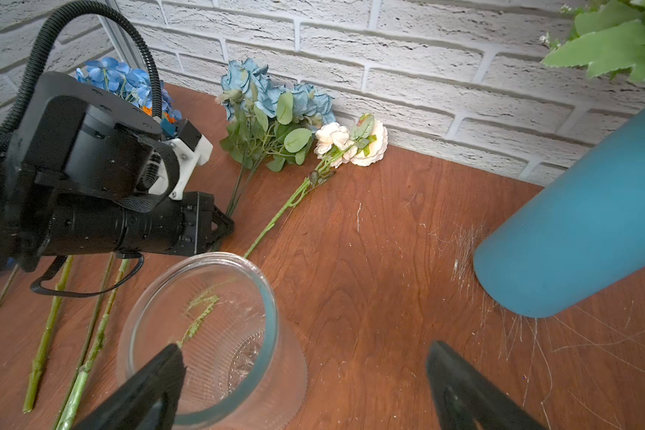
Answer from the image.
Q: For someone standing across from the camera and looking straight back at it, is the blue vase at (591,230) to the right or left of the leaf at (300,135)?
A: Left.
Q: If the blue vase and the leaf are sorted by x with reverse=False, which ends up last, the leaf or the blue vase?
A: The blue vase.
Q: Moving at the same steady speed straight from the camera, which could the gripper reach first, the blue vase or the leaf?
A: The blue vase.
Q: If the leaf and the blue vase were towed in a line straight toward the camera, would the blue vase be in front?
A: Yes.
